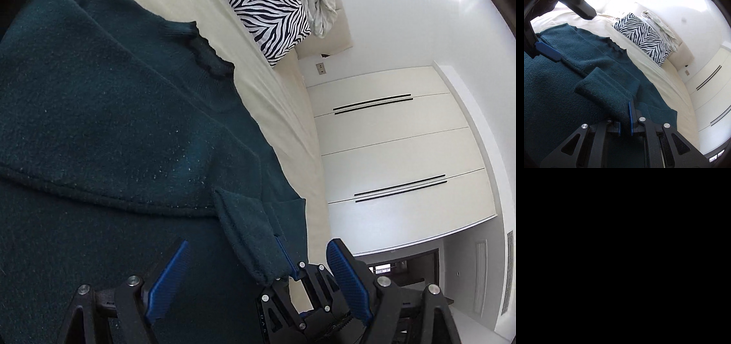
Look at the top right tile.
Depth estimate for the dark teal knitted sweater located at x=556, y=90, please. I need it in inches.
3.8 in
How far is the spot at x=677, y=78 beyond the spot at x=583, y=40 as seen from the camera? I need it in inches.
25.8 in
Quick one: depth of the spot at x=664, y=22? I need it in inches.
43.9 in
distance from camera to the spot at x=688, y=63? I need it in inches.
56.4 in
Between the spot at x=672, y=97 and the spot at x=677, y=67, which is further from where the shot was taken?
the spot at x=677, y=67
What's the camera's distance to the spot at x=656, y=88? I need it in inches.
11.5 in
How far are the dark teal knitted sweater located at x=556, y=90 and the spot at x=688, y=63 from each other? I need it in inches.
86.0 in
